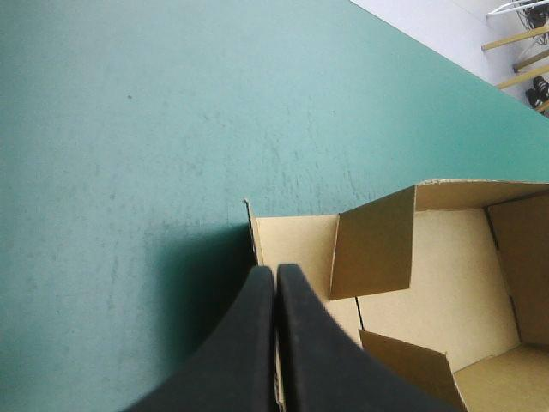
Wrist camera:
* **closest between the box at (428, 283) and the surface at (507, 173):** The box at (428, 283)
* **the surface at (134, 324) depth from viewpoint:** 11.3 in
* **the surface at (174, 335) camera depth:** 11.8 in
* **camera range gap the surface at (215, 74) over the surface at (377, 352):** 3.0 in
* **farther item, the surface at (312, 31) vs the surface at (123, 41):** The surface at (312, 31)
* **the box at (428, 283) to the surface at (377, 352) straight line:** 6.4 in
